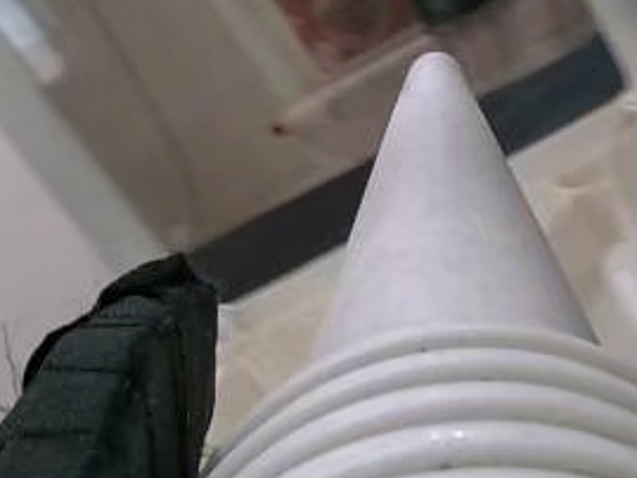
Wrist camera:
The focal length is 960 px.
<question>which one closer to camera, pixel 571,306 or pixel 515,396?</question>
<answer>pixel 515,396</answer>
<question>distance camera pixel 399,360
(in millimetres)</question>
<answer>roughly 69 mm</answer>
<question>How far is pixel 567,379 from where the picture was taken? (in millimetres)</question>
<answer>roughly 67 mm</answer>
